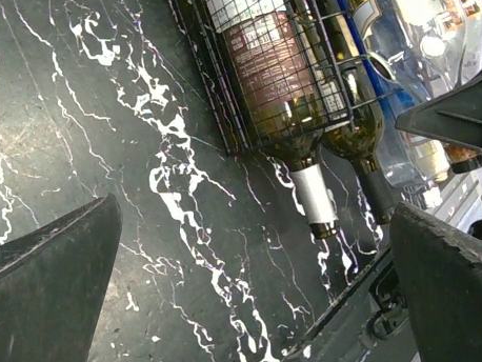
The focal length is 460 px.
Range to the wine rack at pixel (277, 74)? 39.8 centimetres
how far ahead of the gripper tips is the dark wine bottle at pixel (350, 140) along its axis 22.9 centimetres
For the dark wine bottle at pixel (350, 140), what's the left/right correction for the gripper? Right 9.9 centimetres
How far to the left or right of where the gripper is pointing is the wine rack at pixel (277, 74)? Right 1.9 centimetres
